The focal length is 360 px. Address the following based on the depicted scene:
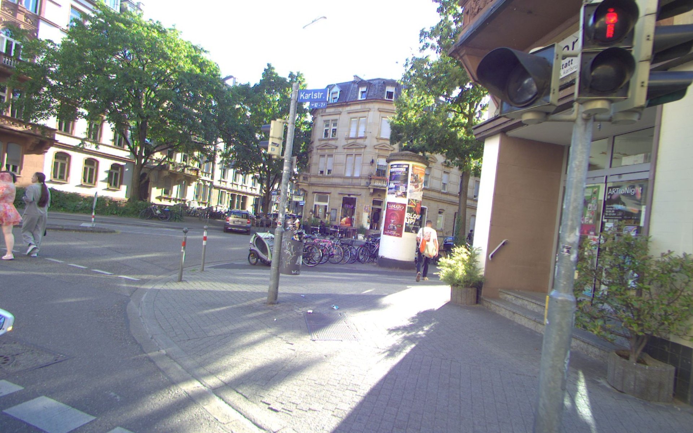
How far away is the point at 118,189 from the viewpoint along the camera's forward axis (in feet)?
114

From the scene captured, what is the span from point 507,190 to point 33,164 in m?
34.5

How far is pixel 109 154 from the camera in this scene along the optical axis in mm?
33086

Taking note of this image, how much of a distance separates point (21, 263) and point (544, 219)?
10.1 meters

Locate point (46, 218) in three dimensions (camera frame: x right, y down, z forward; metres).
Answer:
(-6.53, -0.17, 7.72)

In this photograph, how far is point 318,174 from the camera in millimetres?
36300

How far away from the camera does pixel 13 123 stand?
25260 mm

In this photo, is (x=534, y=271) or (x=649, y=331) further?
(x=534, y=271)

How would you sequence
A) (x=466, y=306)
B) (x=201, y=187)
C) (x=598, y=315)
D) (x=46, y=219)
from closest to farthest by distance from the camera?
(x=598, y=315) < (x=466, y=306) < (x=46, y=219) < (x=201, y=187)

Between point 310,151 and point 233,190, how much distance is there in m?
18.4

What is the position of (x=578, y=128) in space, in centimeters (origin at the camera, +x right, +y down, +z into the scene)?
(148, -60, 229)

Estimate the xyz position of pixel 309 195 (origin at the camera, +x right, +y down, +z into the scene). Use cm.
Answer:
(-403, -310, 3685)

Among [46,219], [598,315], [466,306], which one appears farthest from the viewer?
[46,219]

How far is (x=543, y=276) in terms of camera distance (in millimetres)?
6847

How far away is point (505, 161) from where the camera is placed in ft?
21.8

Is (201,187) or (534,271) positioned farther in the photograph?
(201,187)

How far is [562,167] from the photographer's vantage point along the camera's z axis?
685cm

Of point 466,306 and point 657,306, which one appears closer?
point 657,306

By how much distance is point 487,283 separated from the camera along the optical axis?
6647 millimetres

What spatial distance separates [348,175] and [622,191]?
29265 millimetres

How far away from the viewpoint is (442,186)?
37.2 meters

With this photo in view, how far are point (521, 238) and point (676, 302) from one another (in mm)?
3409

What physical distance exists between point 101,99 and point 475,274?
22.1 metres
